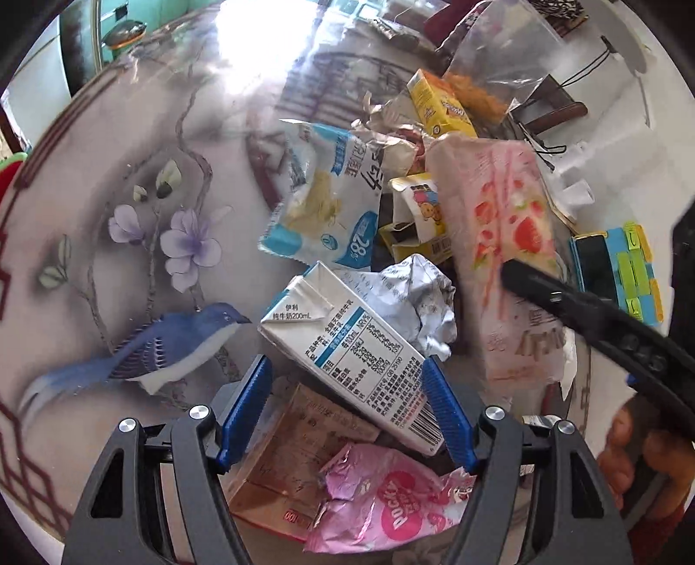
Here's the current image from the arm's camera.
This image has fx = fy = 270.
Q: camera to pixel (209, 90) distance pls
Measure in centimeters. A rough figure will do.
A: 17 cm.
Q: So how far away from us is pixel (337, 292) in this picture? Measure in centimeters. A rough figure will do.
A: 11 cm.
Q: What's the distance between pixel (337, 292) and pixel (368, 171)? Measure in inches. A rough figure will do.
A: 3 in.
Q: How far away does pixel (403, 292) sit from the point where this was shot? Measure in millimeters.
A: 141 mm.
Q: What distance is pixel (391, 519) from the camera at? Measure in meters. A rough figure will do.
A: 0.11 m.
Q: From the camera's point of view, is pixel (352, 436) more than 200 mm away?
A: No.
